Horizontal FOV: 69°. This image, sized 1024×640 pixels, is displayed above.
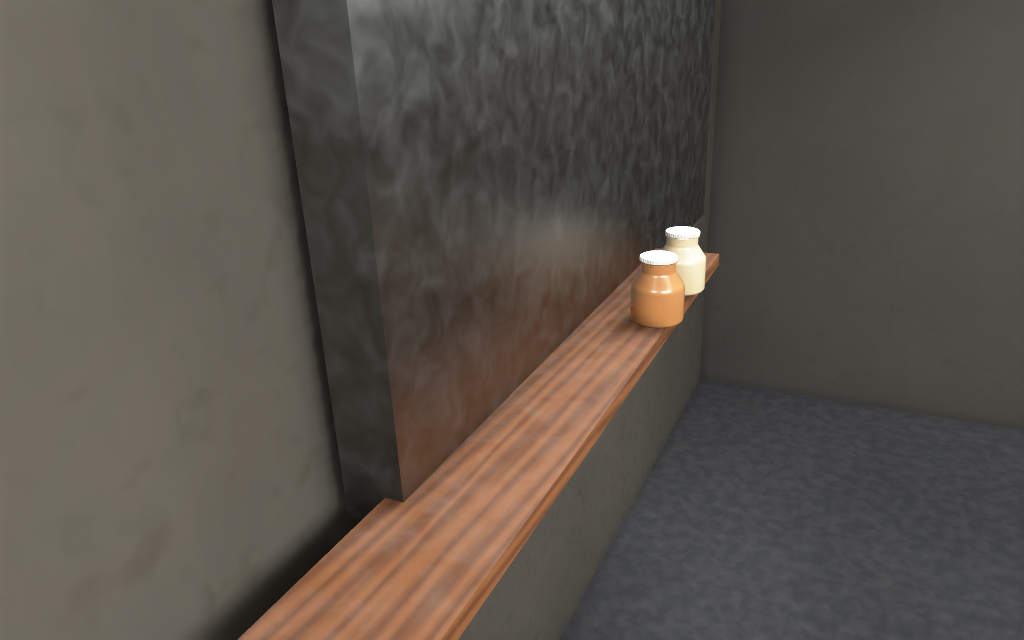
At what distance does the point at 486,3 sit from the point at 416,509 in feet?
2.29

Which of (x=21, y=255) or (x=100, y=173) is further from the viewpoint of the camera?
(x=100, y=173)

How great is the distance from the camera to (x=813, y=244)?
3168 mm

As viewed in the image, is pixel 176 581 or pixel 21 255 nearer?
pixel 21 255

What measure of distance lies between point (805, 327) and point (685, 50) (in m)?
1.68

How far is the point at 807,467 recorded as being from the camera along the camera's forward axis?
9.468 feet

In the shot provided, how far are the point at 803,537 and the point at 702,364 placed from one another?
119.4cm

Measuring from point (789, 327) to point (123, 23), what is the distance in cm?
310.0

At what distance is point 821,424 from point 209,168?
9.645ft

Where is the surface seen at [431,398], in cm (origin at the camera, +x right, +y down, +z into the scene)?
(-11.2, 10.9, 104.6)

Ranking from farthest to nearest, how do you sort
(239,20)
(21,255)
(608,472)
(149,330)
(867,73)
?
(867,73)
(608,472)
(239,20)
(149,330)
(21,255)

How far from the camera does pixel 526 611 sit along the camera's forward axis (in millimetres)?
1872

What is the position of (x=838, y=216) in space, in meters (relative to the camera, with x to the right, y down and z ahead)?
(1.342, -0.425, 3.086)

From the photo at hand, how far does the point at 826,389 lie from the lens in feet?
11.04

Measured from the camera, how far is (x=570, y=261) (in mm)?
1468

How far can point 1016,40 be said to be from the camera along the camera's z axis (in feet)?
8.62

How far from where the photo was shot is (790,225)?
10.436ft

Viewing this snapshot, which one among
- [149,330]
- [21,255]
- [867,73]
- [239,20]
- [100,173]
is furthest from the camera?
[867,73]

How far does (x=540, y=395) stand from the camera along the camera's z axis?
1.28 m

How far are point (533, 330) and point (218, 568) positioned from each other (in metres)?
0.66

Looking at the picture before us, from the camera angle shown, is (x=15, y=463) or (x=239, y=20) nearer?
(x=15, y=463)

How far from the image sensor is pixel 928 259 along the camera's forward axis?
2997mm

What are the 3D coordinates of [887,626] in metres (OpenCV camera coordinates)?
(1.069, 0.873, 2.137)
